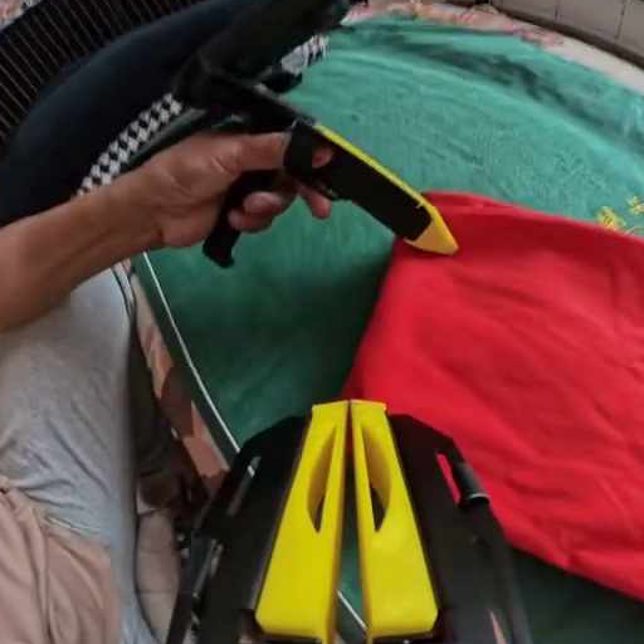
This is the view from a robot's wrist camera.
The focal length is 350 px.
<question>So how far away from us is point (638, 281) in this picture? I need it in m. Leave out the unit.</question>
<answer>0.289</answer>
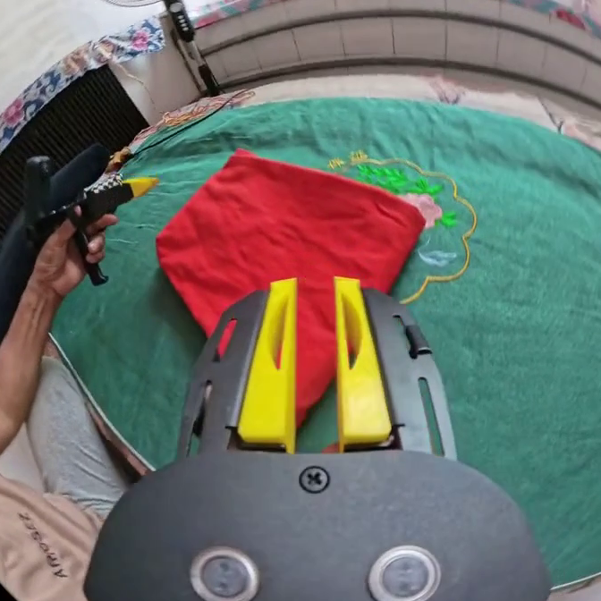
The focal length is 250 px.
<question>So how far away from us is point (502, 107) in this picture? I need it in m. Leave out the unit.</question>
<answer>0.495</answer>
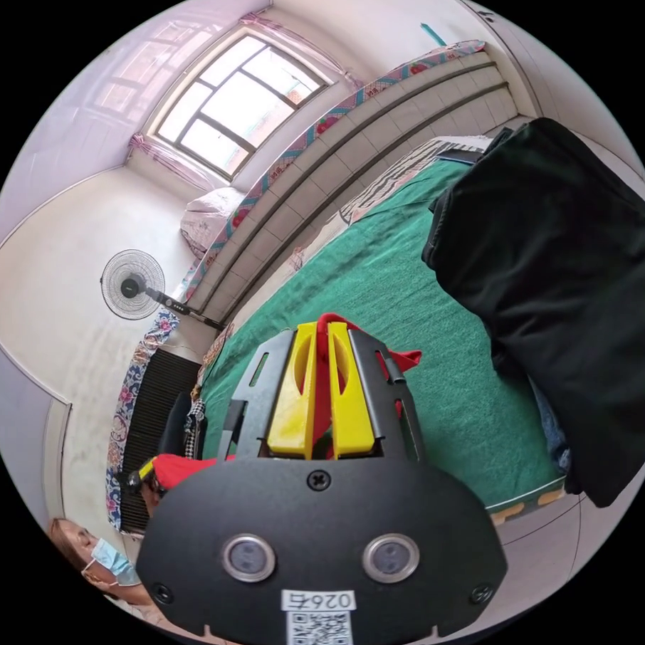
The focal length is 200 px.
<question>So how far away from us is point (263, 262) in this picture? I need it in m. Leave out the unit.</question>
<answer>2.159</answer>
